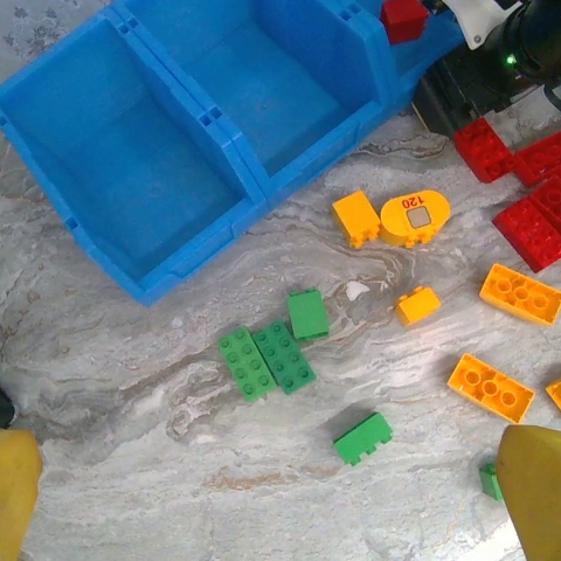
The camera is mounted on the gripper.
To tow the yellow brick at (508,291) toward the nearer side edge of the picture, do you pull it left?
No
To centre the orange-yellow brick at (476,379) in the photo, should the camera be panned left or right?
Right
